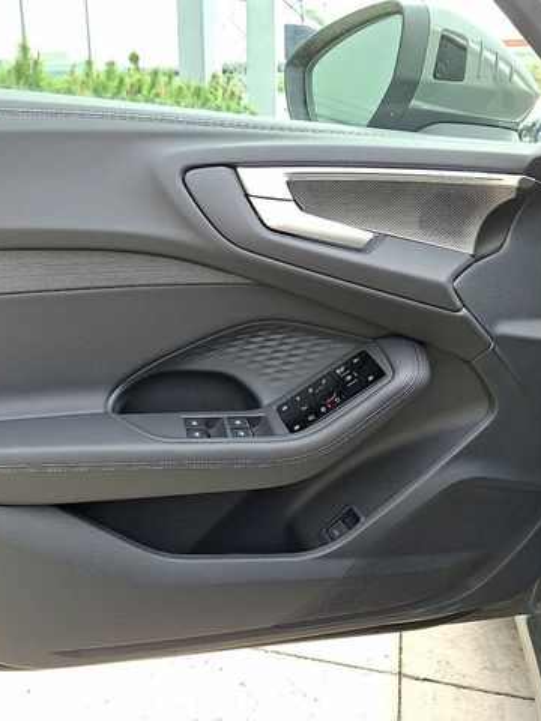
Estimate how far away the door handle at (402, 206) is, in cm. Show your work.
Endpoints: (235, 171), (534, 184)
Real size ≈ 32.3 cm
Size in pixels = √((534 - 235)² + (184 - 171)²) = 299 px
Focal length ≈ 690 px
Depth = focal length × real size / size in pixels = 690 × 32.3 / 299 = 74.5 cm
